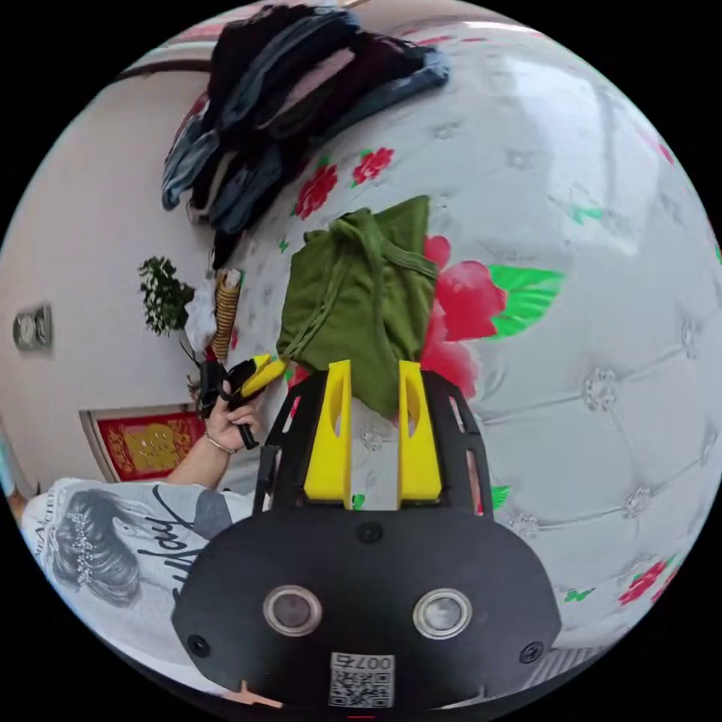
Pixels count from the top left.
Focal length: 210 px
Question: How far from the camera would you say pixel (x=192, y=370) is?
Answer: 1.117 meters.

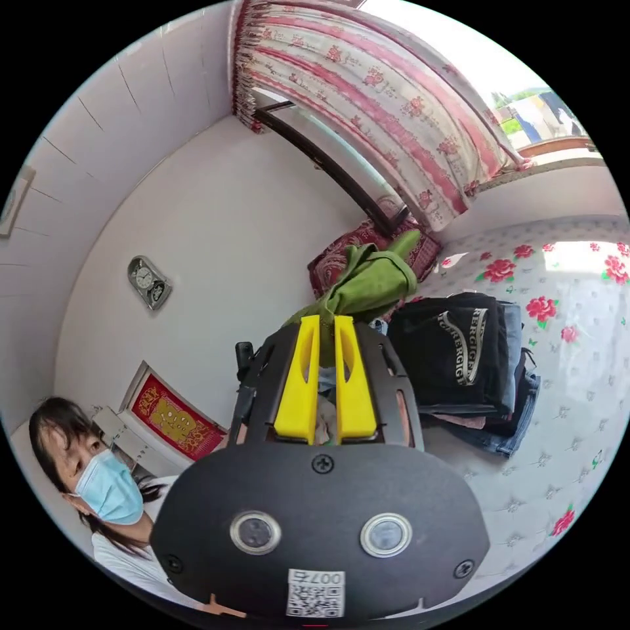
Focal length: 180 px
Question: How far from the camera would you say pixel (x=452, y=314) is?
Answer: 0.292 meters.

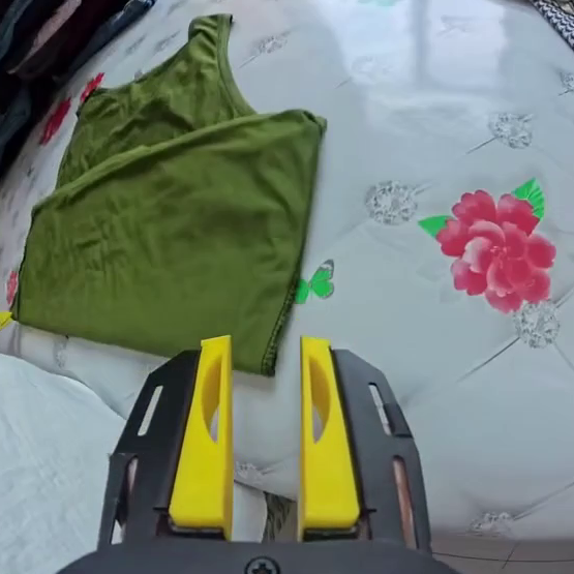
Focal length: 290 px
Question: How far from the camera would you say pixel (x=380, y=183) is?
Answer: 0.176 meters.

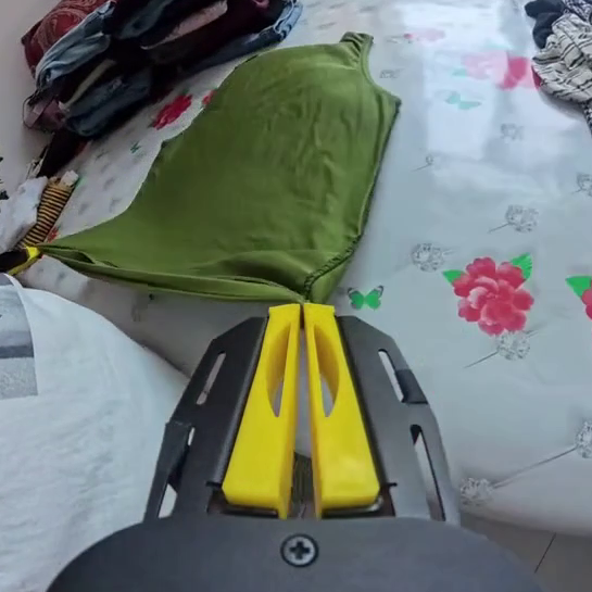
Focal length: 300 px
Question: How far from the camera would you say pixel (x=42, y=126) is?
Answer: 1.030 meters.

